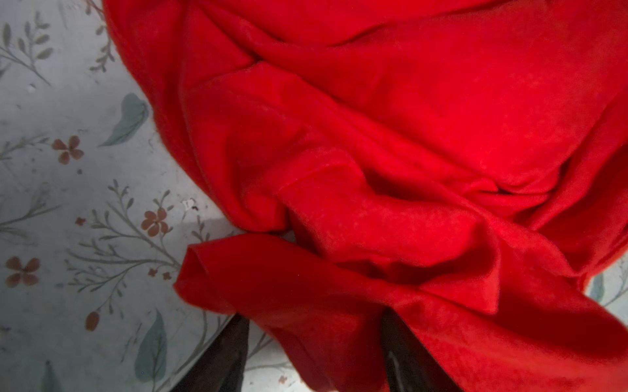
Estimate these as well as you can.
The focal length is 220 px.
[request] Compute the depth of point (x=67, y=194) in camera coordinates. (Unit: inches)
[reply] 4 in
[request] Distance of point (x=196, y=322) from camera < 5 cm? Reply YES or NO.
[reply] NO
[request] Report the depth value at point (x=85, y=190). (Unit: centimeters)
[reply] 10 cm
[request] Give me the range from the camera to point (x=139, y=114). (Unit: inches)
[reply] 4 in
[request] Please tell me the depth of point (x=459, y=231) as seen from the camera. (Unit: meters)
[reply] 0.09 m
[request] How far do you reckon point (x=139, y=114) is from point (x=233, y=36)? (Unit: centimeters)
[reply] 6 cm
